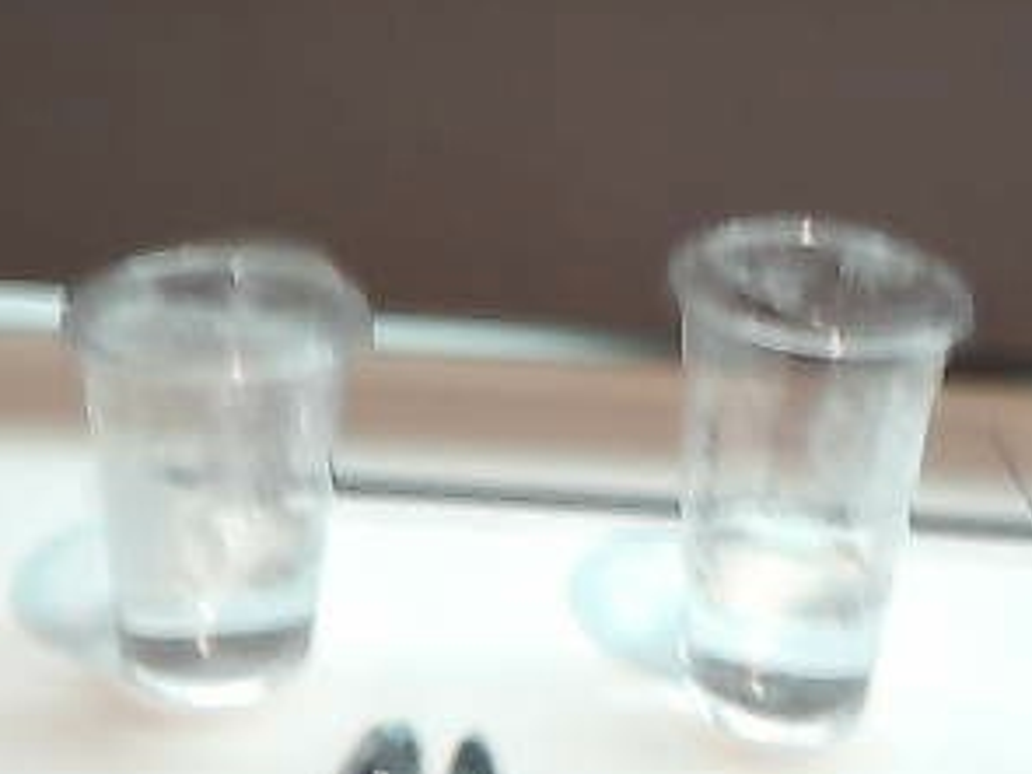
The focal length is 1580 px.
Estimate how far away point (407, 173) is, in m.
0.742
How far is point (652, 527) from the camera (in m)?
0.636
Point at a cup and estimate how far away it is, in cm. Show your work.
Location: (823, 327)
Opposite edges: (820, 218), (820, 744)
Size in pixels = 744 − 218 = 526 px
Real size ≈ 17.1 cm
Depth = focal length × real size / size in pixels = 1580 × 17.1 / 526 = 51.4 cm
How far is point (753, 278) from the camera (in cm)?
50.3
